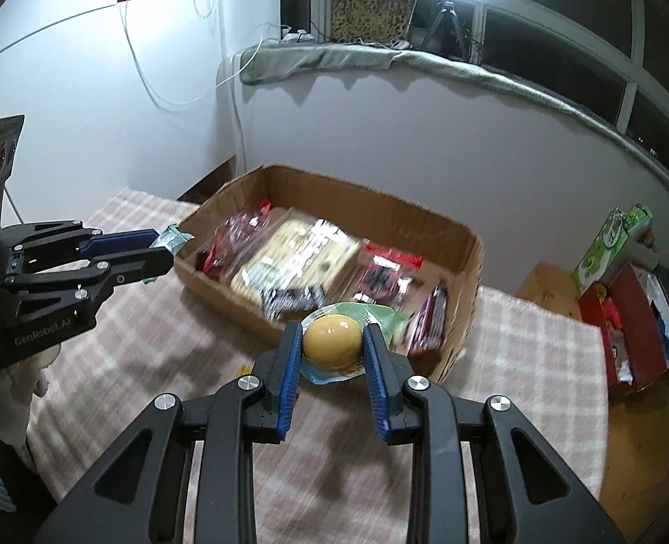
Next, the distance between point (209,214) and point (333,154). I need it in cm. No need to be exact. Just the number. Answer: 49
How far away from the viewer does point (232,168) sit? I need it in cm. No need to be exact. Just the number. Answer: 80
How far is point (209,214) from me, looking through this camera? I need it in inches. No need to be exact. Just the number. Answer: 10
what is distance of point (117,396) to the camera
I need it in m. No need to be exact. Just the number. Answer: 0.17
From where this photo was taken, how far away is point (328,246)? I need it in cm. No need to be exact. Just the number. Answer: 25
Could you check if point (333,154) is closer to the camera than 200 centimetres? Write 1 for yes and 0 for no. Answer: 1
